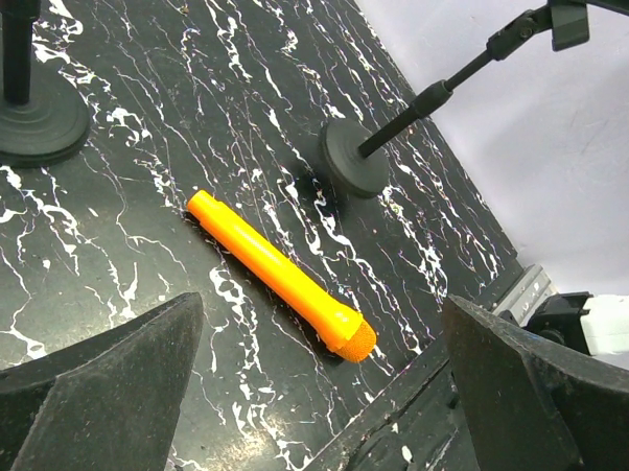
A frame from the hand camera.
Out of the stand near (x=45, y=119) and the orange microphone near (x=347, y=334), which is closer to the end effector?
The orange microphone
